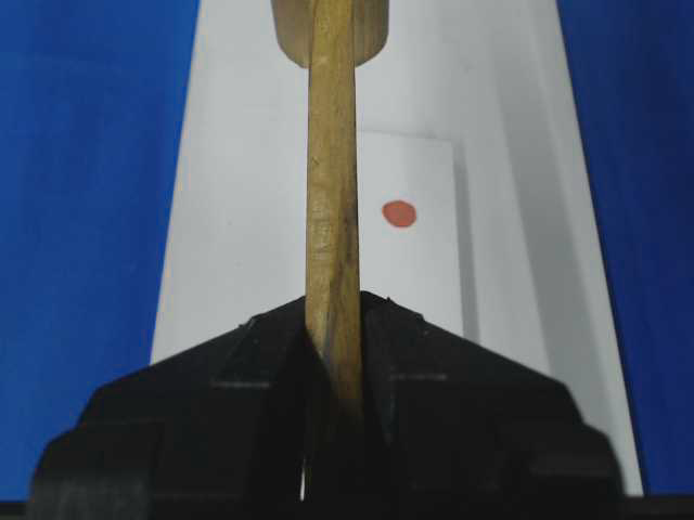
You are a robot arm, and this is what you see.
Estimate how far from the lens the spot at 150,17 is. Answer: Approx. 16.0 in.
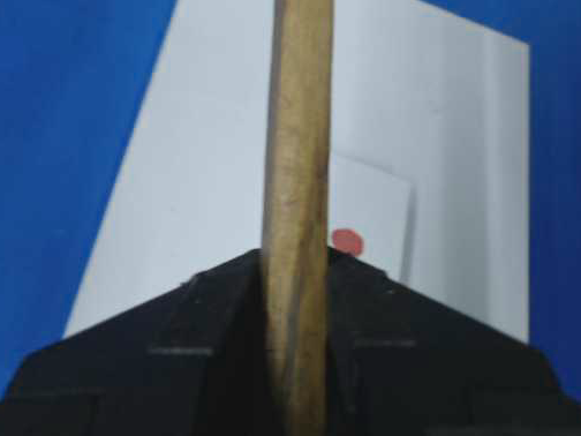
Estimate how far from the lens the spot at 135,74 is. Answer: Approx. 14.9 in.
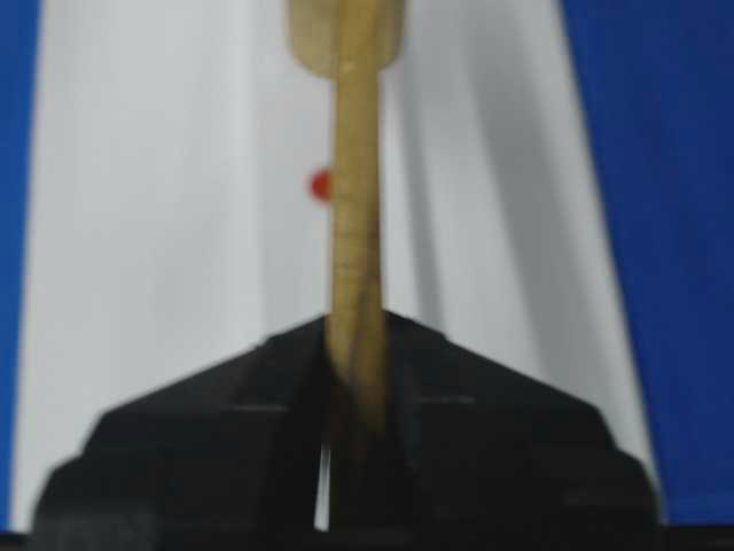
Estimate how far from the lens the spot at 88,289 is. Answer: Approx. 10.7 in.
